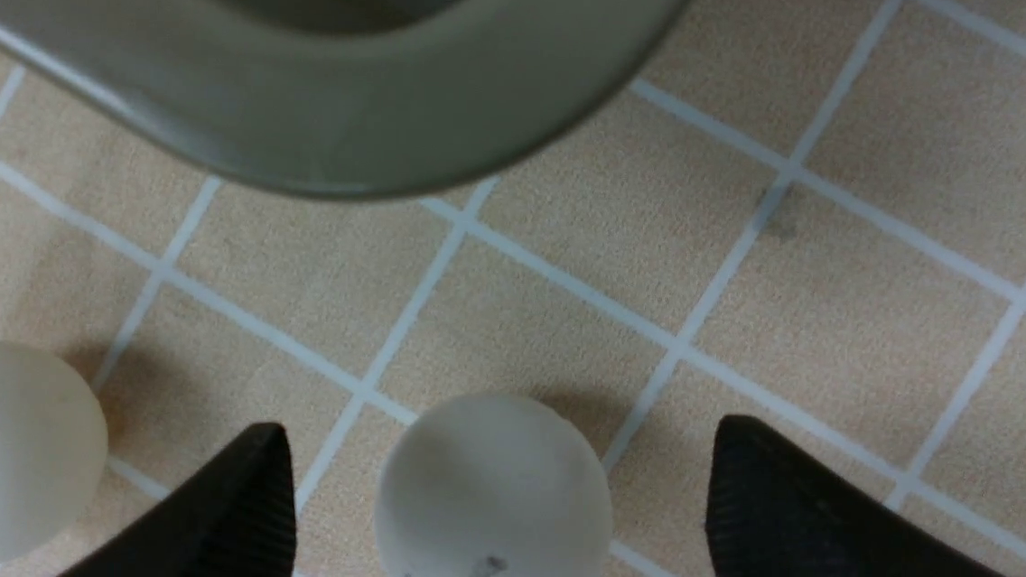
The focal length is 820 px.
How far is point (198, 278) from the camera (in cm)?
16.5
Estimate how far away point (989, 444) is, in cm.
15.1
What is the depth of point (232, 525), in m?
0.094
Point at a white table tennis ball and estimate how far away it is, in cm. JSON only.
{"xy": [491, 507], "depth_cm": 12.2}
